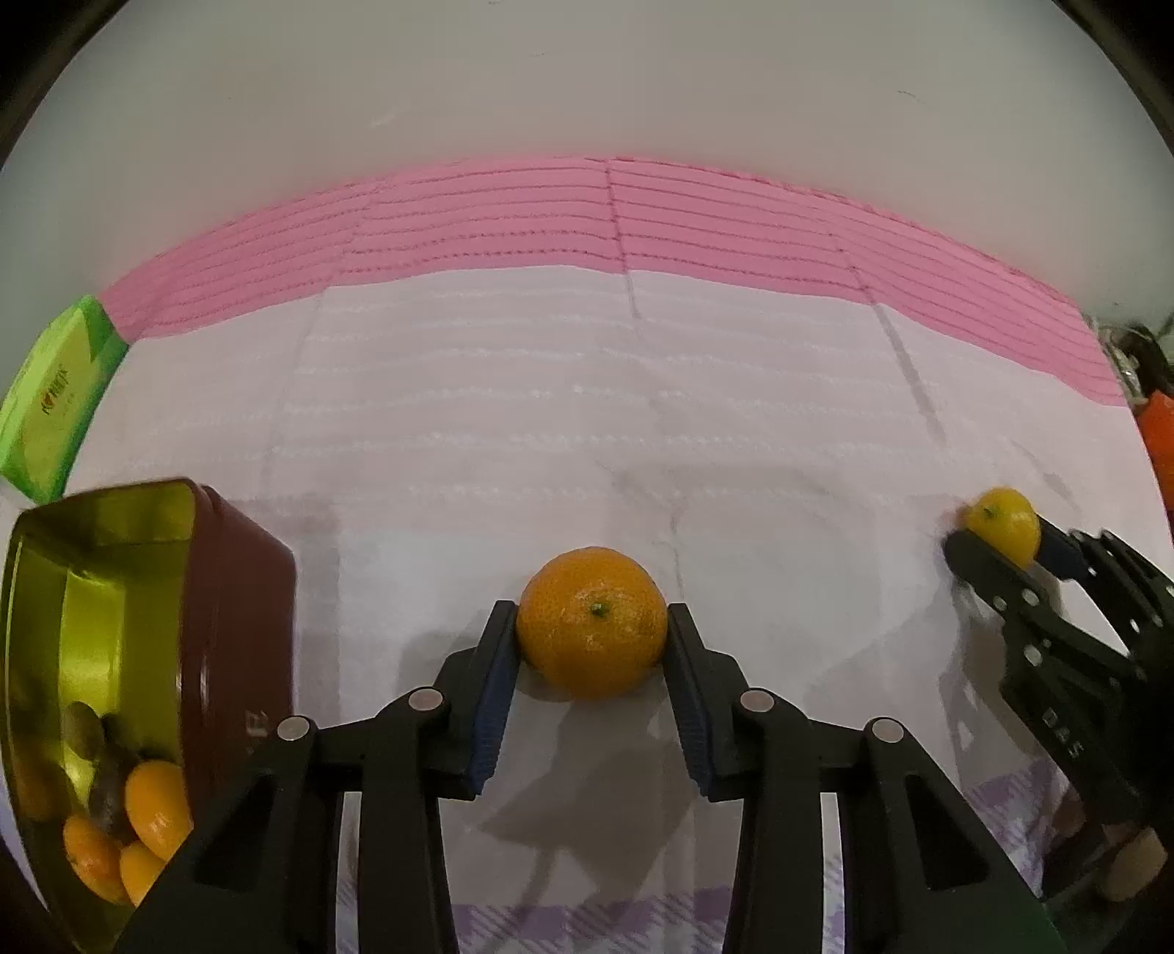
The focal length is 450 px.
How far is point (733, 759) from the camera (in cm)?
6.3
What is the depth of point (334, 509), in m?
0.134
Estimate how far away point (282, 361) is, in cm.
16.4
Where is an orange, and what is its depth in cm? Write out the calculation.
Pixel: (593, 617)
Edge pixels: (537, 573), (649, 672)
Apparent span = √((649 - 537)² + (672 - 573)²) = 149 px
Real span ≈ 3.4 cm
Depth = focal length · real span / apparent span = 450 · 3.4 / 149 = 10.3 cm
